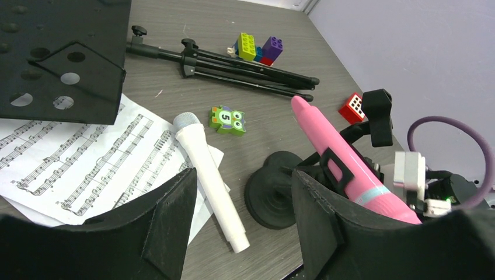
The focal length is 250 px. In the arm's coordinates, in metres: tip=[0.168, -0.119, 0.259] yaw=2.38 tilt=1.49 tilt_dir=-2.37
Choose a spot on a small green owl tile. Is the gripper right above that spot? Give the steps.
Small green owl tile: at (227, 122)
Spot straight below the gripper: (161, 251)
Error right in the picture ≈ 0.075 m
Error up in the picture ≈ 0.232 m
Picture right, in the arm's axes = (cos(yaw), sin(yaw)) = (cos(2.38), sin(2.38)) = (-0.724, 0.690)
Picture up, in the arm's axes = (-sin(yaw), cos(yaw)) = (-0.690, -0.724)
Move = error right * picture right + error up * picture up = 0.075 * (-0.724, 0.690) + 0.232 * (-0.690, -0.724) = (-0.214, -0.116) m
Target = tip + move = (0.168, -0.119) + (-0.214, -0.116) = (-0.046, -0.235) m
Distance to move = sqrt((-0.214)^2 + (-0.116)^2) = 0.243 m
Lined up (within 0.02 m)? 0.243 >= 0.02, so no
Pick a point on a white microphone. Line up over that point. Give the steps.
White microphone: at (190, 135)
Spot straight below the gripper: (161, 251)
Error right in the picture ≈ 0.005 m
Error up in the picture ≈ 0.163 m
Picture right, in the arm's axes = (cos(yaw), sin(yaw)) = (cos(2.38), sin(2.38)) = (-0.724, 0.690)
Picture up, in the arm's axes = (-sin(yaw), cos(yaw)) = (-0.690, -0.724)
Move = error right * picture right + error up * picture up = 0.005 * (-0.724, 0.690) + 0.163 * (-0.690, -0.724) = (-0.116, -0.115) m
Target = tip + move = (0.168, -0.119) + (-0.116, -0.115) = (0.052, -0.234) m
Distance to move = sqrt((-0.116)^2 + (-0.115)^2) = 0.163 m
Lined up to begin with (within 0.02 m)? 0.163 >= 0.02, so no
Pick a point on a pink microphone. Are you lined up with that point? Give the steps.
Pink microphone: at (366, 192)
Spot straight below the gripper: (161, 251)
Error right in the picture ≈ 0.148 m
Error up in the picture ≈ 0.029 m
Picture right, in the arm's axes = (cos(yaw), sin(yaw)) = (cos(2.38), sin(2.38)) = (-0.724, 0.690)
Picture up, in the arm's axes = (-sin(yaw), cos(yaw)) = (-0.690, -0.724)
Move = error right * picture right + error up * picture up = 0.148 * (-0.724, 0.690) + 0.029 * (-0.690, -0.724) = (-0.127, 0.081) m
Target = tip + move = (0.168, -0.119) + (-0.127, 0.081) = (0.041, -0.038) m
Distance to move = sqrt((-0.127)^2 + 0.081^2) = 0.151 m
Lined up (within 0.02 m)? 0.151 >= 0.02, so no
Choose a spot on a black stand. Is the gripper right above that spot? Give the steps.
Black stand: at (198, 60)
Spot straight below the gripper: (161, 251)
Error right in the picture ≈ -0.002 m
Error up in the picture ≈ 0.346 m
Picture right, in the arm's axes = (cos(yaw), sin(yaw)) = (cos(2.38), sin(2.38)) = (-0.724, 0.690)
Picture up, in the arm's axes = (-sin(yaw), cos(yaw)) = (-0.690, -0.724)
Move = error right * picture right + error up * picture up = -0.002 * (-0.724, 0.690) + 0.346 * (-0.690, -0.724) = (-0.237, -0.252) m
Target = tip + move = (0.168, -0.119) + (-0.237, -0.252) = (-0.069, -0.371) m
Distance to move = sqrt((-0.237)^2 + (-0.252)^2) = 0.346 m
Lined up (within 0.02 m)? 0.346 >= 0.02, so no
